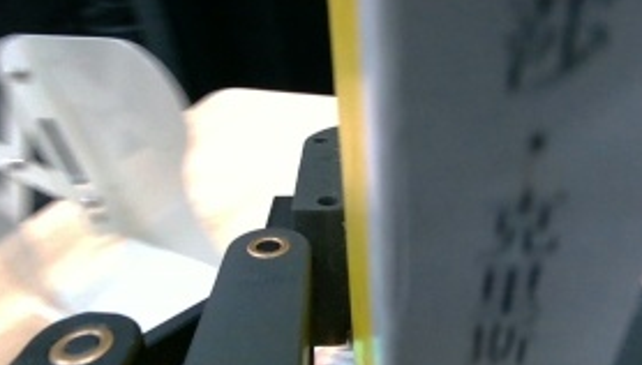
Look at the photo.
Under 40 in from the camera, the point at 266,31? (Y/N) N
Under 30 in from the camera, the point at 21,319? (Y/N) Y
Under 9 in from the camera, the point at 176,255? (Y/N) N
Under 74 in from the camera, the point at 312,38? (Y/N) Y
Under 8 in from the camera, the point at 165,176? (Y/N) N
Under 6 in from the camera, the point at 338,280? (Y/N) Y
